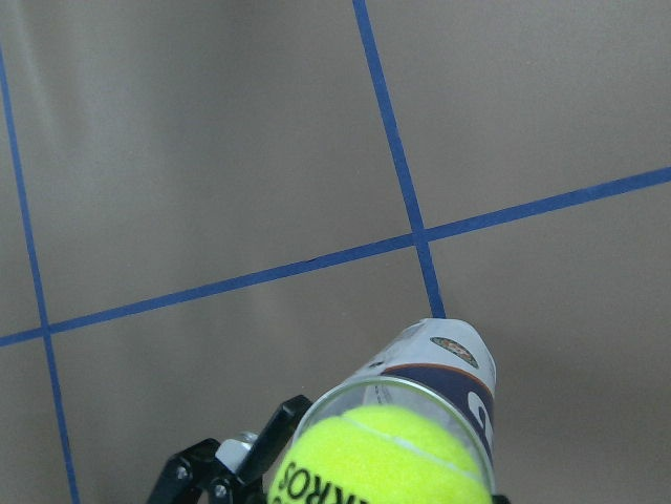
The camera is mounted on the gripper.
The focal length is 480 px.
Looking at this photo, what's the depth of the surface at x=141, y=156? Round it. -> 47 centimeters
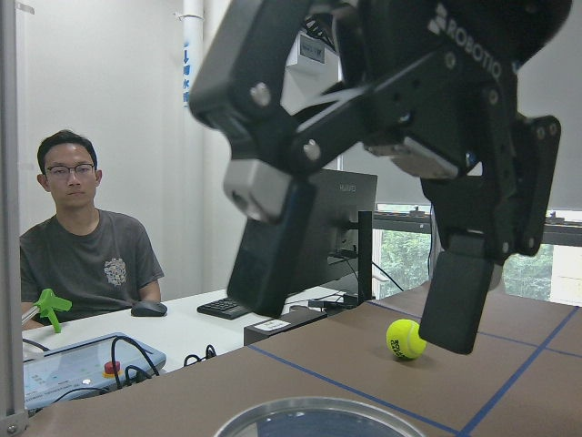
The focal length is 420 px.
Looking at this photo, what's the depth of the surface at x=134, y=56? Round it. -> 242 centimeters
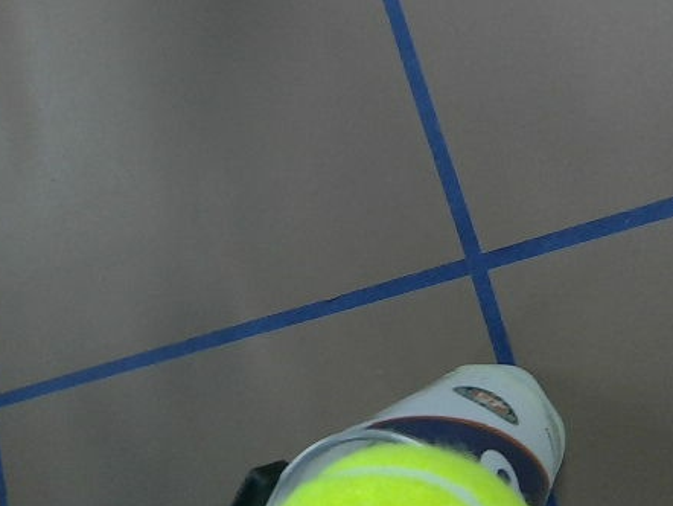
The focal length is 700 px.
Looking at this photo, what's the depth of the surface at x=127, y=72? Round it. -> 51 centimeters
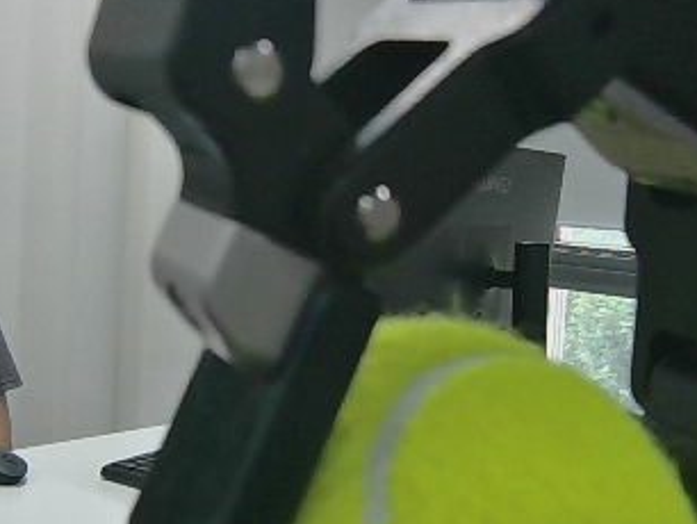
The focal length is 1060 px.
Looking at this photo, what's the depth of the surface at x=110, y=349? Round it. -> 262 centimeters
